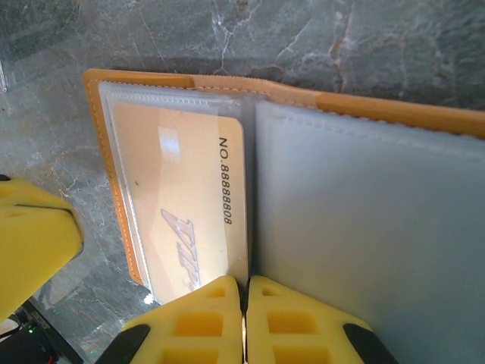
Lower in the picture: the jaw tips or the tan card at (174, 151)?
the jaw tips
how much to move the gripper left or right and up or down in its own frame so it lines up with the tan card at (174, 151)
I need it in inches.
left by 0.8 inches and up by 1.6 inches
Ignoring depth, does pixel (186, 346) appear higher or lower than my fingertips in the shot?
lower
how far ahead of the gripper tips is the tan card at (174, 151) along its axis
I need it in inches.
0.5 inches
